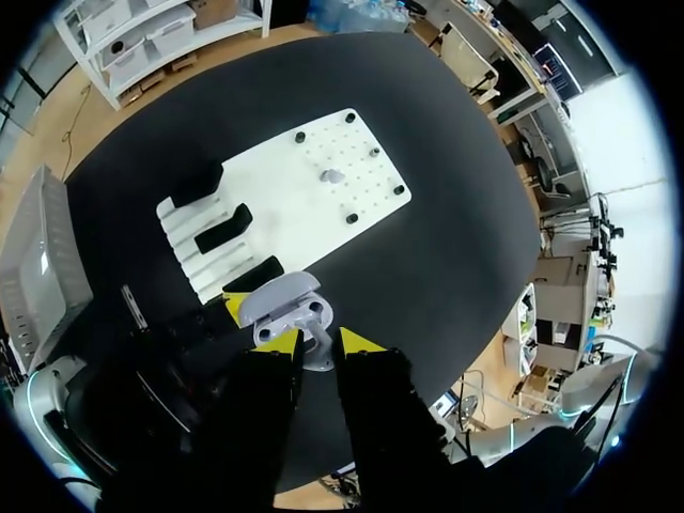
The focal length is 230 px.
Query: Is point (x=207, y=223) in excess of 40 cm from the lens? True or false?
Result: False.
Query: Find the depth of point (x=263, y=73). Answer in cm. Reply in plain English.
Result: Point (x=263, y=73) appears at a camera distance of 25.5 cm.
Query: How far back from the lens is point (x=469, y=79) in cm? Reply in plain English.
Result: Looking through the camera, point (x=469, y=79) is about 89.0 cm away.
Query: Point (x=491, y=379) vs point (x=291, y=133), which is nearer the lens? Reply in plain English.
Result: Comparing how far point (x=491, y=379) and point (x=291, y=133) are from the camera, the nearer is point (x=291, y=133).
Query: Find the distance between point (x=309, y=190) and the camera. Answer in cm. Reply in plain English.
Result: The depth of point (x=309, y=190) is 25.7 cm.
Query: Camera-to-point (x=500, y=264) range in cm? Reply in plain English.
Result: Point (x=500, y=264) is at a depth of 34.7 cm.
